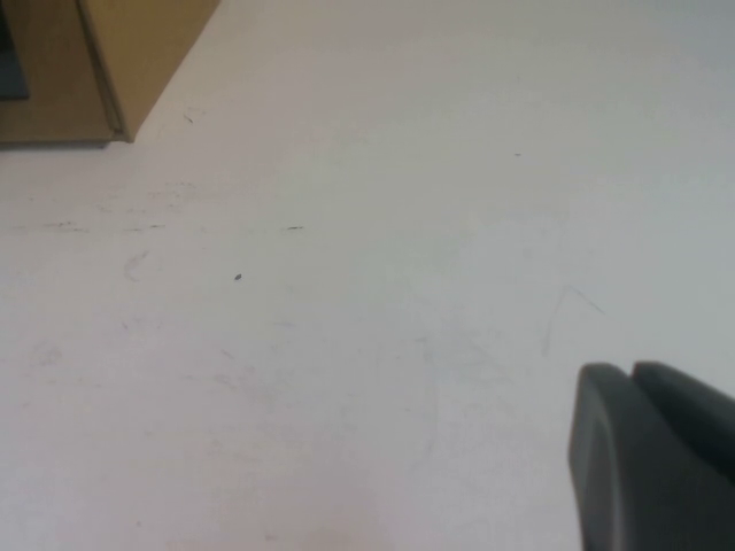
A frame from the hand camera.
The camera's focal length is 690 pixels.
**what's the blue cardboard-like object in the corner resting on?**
it's brown, not blue; on the white surface

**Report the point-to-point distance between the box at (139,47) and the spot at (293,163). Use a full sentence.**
The box at (139,47) and the spot at (293,163) sit about 14.9 centimeters from each other.

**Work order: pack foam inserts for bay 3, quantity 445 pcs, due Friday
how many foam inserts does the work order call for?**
It calls for 445 pcs.

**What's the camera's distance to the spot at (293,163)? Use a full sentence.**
The distance from the camera to the spot at (293,163) is 45.5 centimeters.

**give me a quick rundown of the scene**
Mostly a bare, pale surface with scattered dark marks and scratches. A brown cardboard-like object is partly visible at the top left, and dark gripper fingers poke in at the lower right.

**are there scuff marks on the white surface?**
Yes, it has several dark scuffs and scratches.

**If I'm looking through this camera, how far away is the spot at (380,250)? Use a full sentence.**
Looking through the camera, the spot at (380,250) is about 37.9 centimeters away.

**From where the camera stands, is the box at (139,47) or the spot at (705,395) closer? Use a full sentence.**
Looking at the box at (139,47) and the spot at (705,395), what sits nearer the lens is the spot at (705,395).

